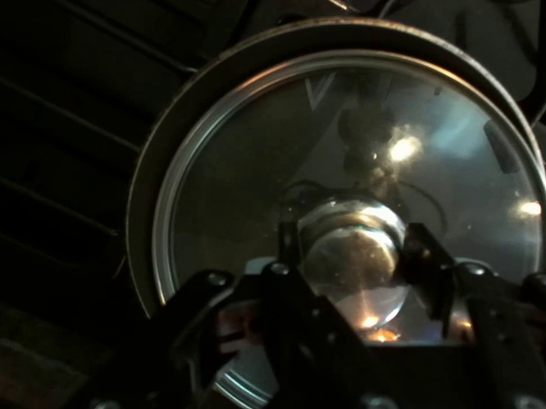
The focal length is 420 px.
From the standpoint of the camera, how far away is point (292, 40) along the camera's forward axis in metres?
0.174

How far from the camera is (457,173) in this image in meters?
0.180

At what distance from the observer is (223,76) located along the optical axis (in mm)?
178

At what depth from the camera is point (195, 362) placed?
99 mm

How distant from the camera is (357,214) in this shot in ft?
0.532

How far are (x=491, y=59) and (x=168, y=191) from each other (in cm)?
23.5

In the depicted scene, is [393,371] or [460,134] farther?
[460,134]

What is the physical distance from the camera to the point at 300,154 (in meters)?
0.181

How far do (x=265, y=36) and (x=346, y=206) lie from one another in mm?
77

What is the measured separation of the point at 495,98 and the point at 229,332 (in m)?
0.146

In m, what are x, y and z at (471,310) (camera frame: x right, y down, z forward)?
(0.046, 0.025, 0.097)

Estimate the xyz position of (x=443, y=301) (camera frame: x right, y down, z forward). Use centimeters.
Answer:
(5.4, 3.1, 13.1)

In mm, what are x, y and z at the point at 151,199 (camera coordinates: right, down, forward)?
(-55, -2, 189)

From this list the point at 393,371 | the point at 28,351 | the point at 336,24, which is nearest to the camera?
the point at 393,371

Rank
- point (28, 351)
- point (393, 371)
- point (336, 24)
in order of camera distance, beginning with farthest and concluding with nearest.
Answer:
point (28, 351)
point (336, 24)
point (393, 371)

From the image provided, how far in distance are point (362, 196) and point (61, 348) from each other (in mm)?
272

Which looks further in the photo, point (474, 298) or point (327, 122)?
point (327, 122)

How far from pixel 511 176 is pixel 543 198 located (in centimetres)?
1.7

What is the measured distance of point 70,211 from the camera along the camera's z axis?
233 mm

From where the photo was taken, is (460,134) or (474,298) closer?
(474,298)

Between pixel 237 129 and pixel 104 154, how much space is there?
17.7 centimetres

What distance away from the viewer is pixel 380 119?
6.94 inches

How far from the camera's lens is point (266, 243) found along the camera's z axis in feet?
0.617
